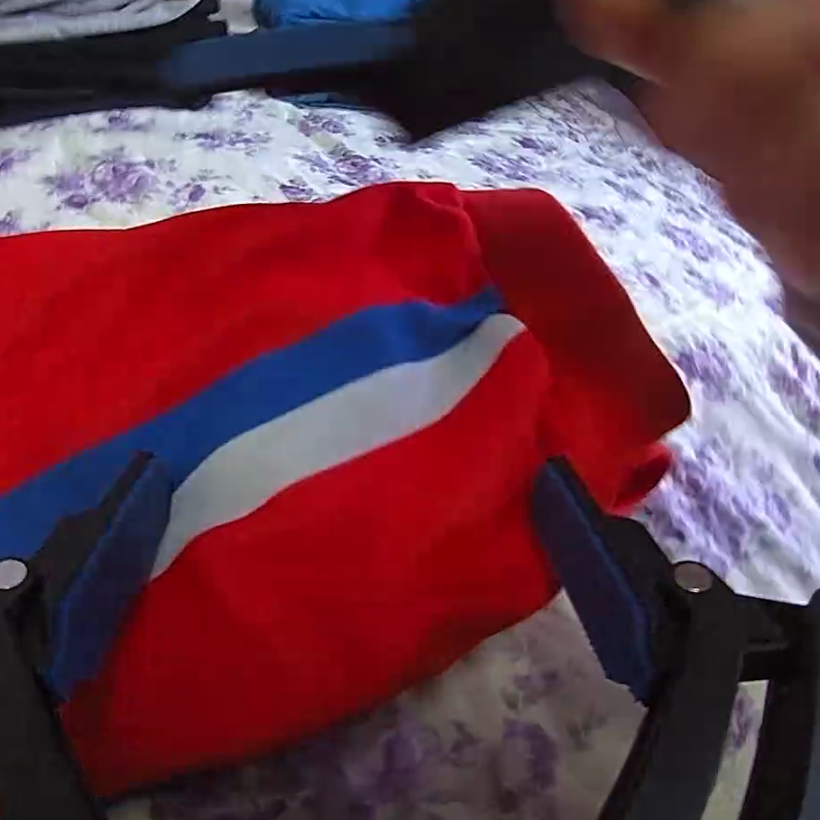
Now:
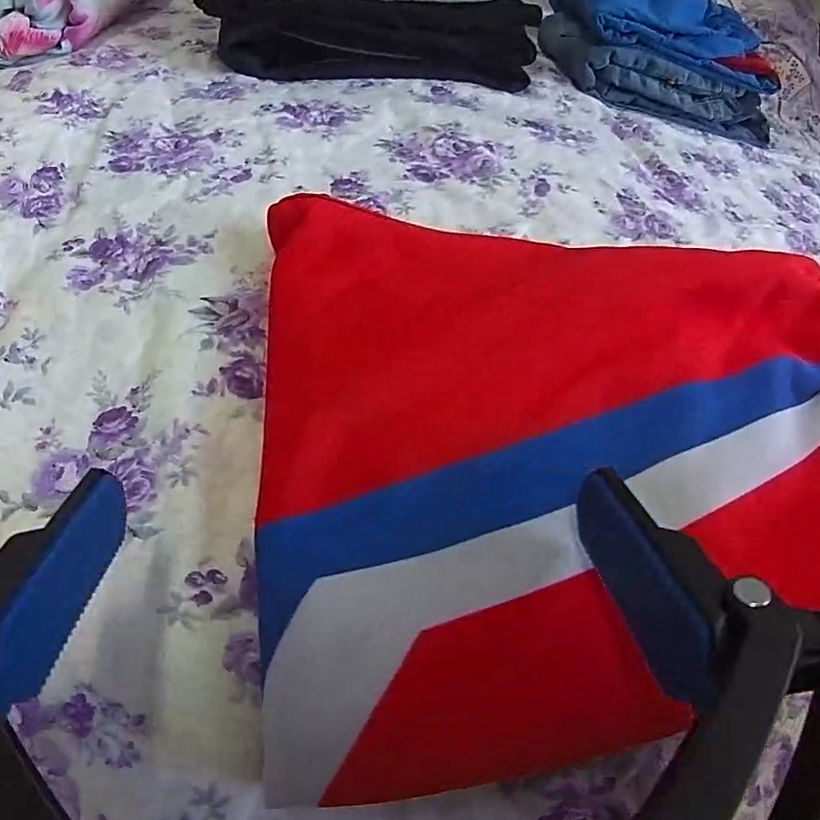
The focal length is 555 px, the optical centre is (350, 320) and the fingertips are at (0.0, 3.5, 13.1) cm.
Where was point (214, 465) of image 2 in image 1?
out of view
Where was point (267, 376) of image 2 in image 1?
out of view
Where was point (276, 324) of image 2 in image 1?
out of view
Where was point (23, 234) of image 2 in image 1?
out of view
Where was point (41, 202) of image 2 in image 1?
out of view
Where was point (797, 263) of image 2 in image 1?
[425, 191]
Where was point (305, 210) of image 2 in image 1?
out of view
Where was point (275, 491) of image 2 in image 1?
out of view
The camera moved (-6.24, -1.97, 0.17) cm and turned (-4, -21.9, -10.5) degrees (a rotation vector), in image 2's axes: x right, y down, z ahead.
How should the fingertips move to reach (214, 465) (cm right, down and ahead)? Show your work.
Match in image 1: out of view, so can't triangulate
Depth ≈ 15.4 cm
Right of the camera ≈ -4.0 cm
Down from the camera ≈ 4.2 cm
Offset = (right, down, depth) − fingertips = (-4.0, 4.2, 15.4) − (0.0, 3.5, 13.1) = (-4.0, 0.7, 2.3) cm
Is that point where the fingertips would close? no
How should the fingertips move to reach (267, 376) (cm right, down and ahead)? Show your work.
Match in image 1: out of view, so can't triangulate
Depth ≈ 16.6 cm
Right of the camera = (x − centre x) × depth / focal length = (267 − 350) × 16.6 / 555 = -2.5 cm
Down from the camera = (y − centre y) × depth / focal length = (376 − 320) × 16.6 / 555 = 1.7 cm
Offset = (right, down, depth) − fingertips = (-2.5, 1.7, 16.6) − (0.0, 3.5, 13.1) = (-2.5, -1.8, 3.5) cm
Is that point where the fingertips would close? no
